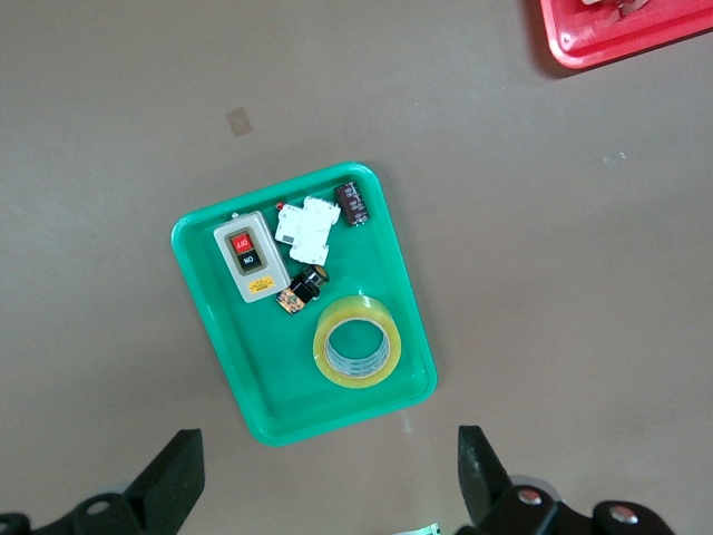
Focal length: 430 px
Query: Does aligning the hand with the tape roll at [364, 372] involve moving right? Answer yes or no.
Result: Yes.
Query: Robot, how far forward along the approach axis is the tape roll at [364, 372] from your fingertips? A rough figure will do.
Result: ~15 in.
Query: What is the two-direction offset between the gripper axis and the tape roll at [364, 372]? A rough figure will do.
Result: 1 in right, 4 in down.
